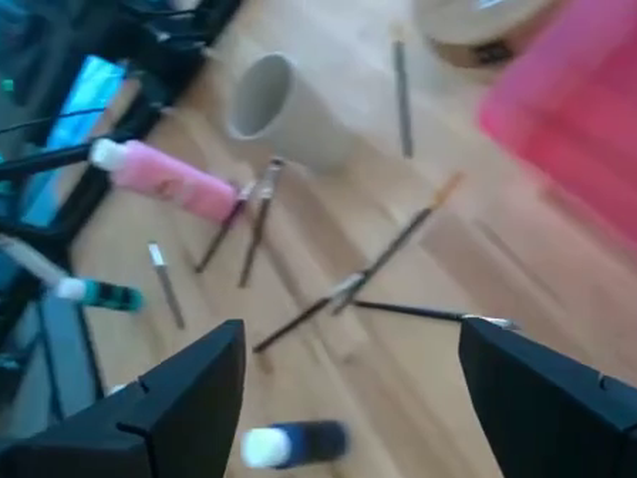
If the white cap at (266,441) is tapped gently on its right side as the camera sees it, so it shifts a bit, are the pink bottle at (145,171) and the white cap at (266,441) further apart or closer together afterwards? -> Closer together
Trimming the picture from its left side, which would disappear sooner: the white cap at (266,441) or the pink bottle at (145,171)? -> The pink bottle
